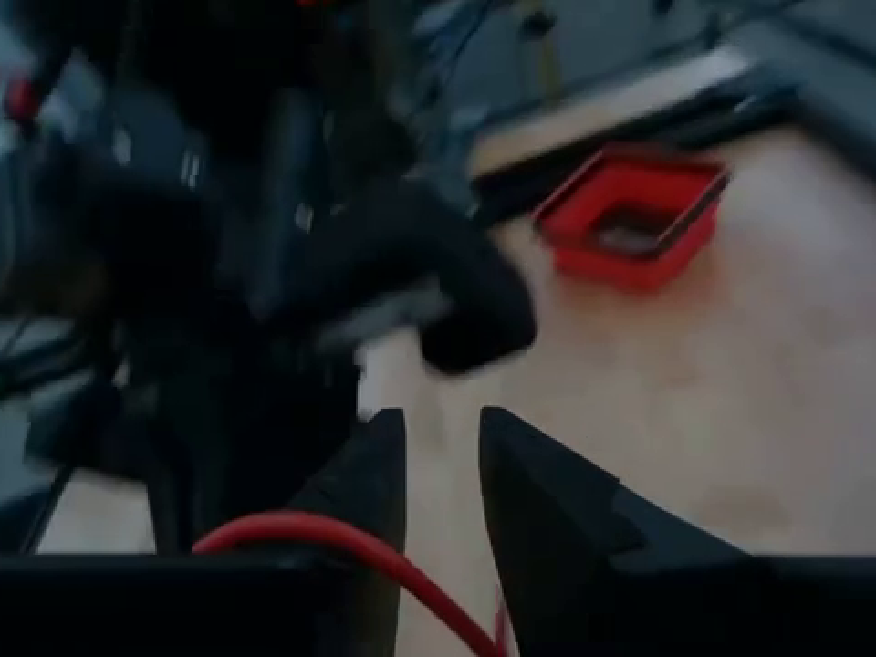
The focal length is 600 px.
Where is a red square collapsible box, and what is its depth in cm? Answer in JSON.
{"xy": [626, 219], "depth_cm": 50.2}
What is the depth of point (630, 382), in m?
0.395
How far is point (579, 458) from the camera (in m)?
0.081
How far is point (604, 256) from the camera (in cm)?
43.6
